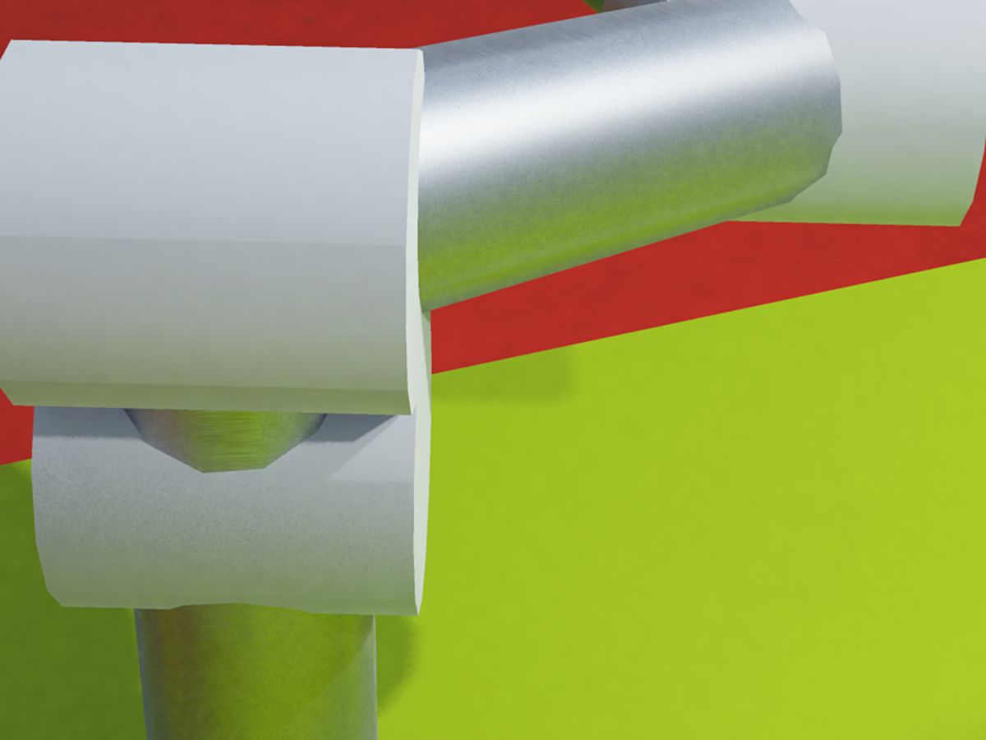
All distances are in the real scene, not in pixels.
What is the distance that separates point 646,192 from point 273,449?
13.8 centimetres

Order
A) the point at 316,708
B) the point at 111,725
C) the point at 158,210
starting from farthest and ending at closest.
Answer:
the point at 111,725 → the point at 316,708 → the point at 158,210

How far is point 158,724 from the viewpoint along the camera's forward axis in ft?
2.104

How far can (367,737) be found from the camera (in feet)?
2.161

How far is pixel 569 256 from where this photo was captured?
24.08 inches

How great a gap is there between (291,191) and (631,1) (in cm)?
26.1

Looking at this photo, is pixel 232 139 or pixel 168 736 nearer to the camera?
pixel 232 139

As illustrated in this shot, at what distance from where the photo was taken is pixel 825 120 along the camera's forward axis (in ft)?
2.191

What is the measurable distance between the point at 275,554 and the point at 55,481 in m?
0.063

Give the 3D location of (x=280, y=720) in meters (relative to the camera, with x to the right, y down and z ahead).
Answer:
(-0.064, 0.105, 0.625)

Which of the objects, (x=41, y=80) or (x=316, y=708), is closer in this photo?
(x=41, y=80)

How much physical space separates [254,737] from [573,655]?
23.4cm

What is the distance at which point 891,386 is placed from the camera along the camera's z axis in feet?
3.305

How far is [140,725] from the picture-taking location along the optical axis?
797 mm

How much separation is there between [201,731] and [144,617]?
3.9 cm

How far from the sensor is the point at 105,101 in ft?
1.676

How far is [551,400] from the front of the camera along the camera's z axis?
0.993 m

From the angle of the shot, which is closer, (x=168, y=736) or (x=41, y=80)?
(x=41, y=80)

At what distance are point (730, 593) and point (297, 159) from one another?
1.382 feet

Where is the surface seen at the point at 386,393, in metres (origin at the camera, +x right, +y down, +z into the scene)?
(-0.027, 0.006, 0.526)

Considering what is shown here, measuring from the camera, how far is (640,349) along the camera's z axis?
1.033m

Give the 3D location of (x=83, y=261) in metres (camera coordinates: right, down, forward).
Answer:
(-0.099, -0.026, 0.503)

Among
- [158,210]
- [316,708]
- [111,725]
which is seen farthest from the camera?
[111,725]
